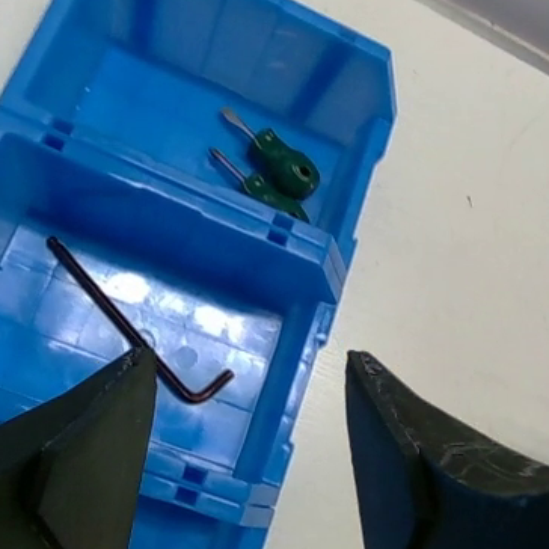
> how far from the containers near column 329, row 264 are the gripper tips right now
22 centimeters
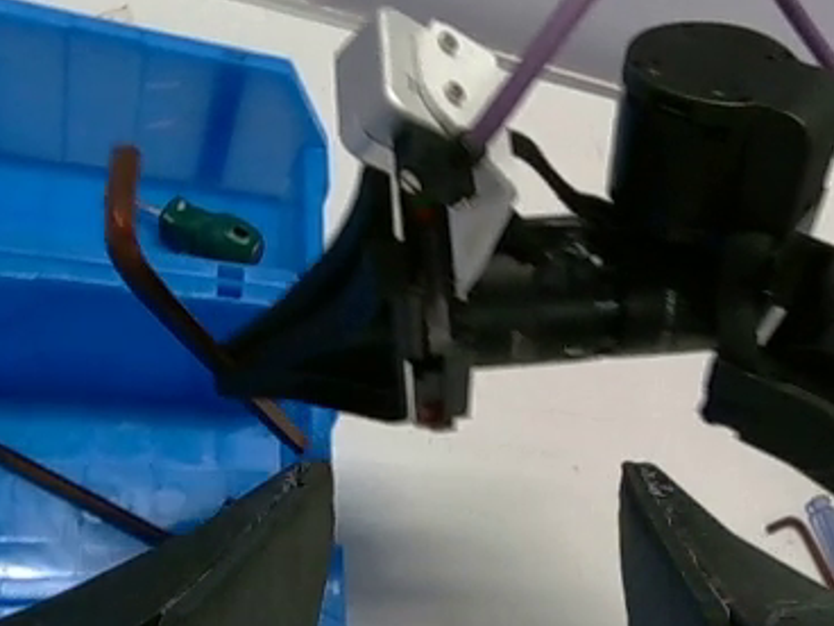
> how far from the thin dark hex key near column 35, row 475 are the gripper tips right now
38 centimeters
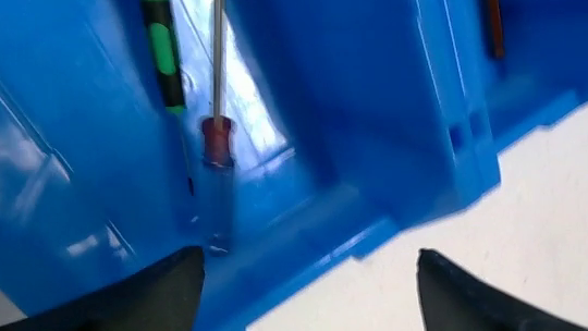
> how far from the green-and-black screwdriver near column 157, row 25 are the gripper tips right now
13 centimeters
